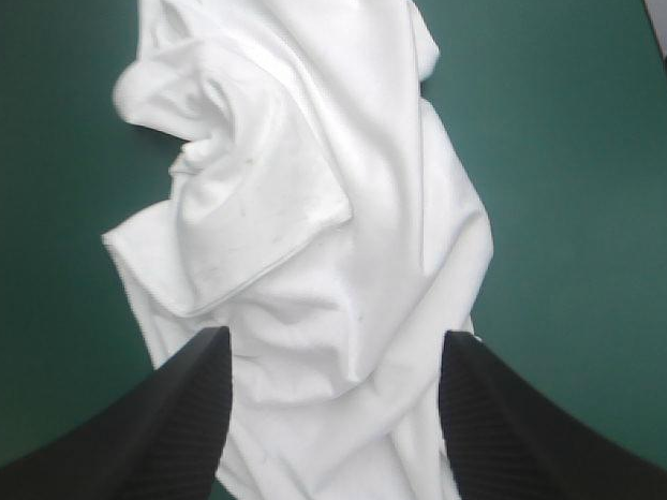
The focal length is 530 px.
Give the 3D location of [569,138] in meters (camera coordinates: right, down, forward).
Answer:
(0.156, -0.074, 0.351)

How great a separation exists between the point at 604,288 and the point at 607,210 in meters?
0.050

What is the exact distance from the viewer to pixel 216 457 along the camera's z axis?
4.37 inches

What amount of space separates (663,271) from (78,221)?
1.240ft

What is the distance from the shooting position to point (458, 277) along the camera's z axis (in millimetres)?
312

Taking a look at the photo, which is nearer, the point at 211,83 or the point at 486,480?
the point at 486,480

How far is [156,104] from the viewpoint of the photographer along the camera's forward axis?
0.330 meters

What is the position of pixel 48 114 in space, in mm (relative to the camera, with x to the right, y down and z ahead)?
(-197, -94, 366)

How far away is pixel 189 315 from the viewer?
1.016 ft

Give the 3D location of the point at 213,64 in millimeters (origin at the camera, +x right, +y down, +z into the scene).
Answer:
(-72, -111, 314)

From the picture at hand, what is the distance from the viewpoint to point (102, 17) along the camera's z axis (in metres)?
0.376

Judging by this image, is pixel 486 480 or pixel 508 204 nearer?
pixel 486 480

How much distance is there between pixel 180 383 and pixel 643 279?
330 millimetres

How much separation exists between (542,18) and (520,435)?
1.182 ft

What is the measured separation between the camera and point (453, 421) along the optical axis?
0.369ft

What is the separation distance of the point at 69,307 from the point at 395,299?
21.1 cm

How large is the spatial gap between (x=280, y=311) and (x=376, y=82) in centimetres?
15.1

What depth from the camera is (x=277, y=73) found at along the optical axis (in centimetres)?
33.4

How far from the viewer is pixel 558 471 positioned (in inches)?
2.73

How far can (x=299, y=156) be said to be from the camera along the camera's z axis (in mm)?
307

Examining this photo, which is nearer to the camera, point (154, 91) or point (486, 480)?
point (486, 480)
